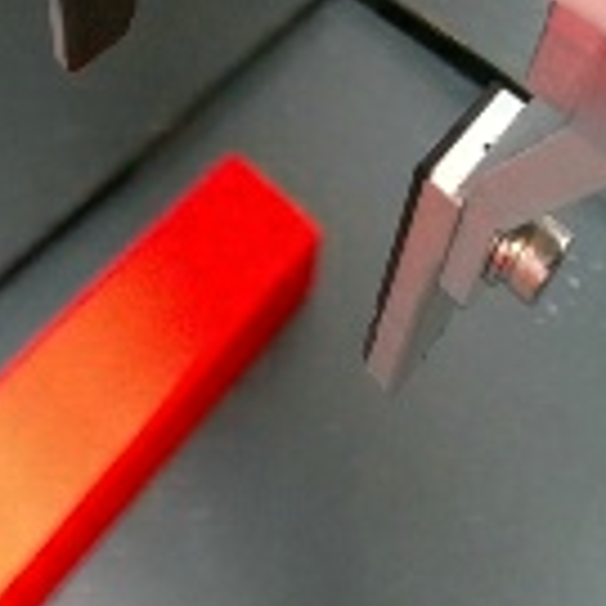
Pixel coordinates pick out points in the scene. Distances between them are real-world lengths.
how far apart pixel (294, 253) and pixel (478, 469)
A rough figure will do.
7 centimetres.

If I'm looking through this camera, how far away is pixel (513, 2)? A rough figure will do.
28 centimetres.

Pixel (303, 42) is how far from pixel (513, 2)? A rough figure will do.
8 centimetres.

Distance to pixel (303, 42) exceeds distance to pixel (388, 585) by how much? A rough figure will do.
10 centimetres.

